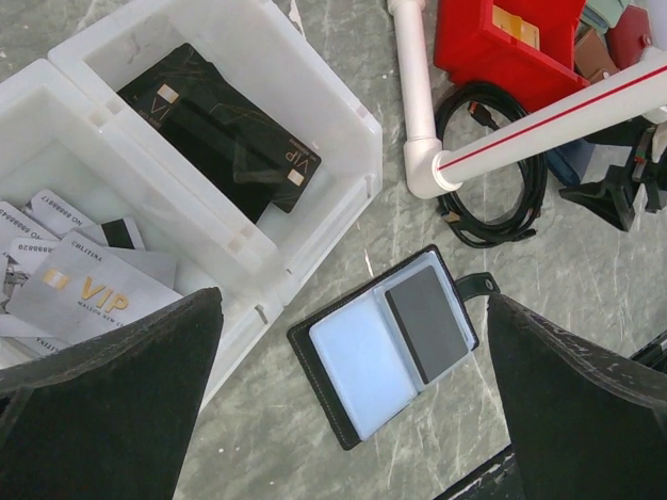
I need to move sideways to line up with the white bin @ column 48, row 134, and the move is 177 mm to the left.
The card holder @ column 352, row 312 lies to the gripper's left.
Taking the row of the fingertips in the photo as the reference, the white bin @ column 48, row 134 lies above it.
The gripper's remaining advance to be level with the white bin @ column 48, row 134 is 128 mm.
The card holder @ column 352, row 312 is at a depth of 355 mm.
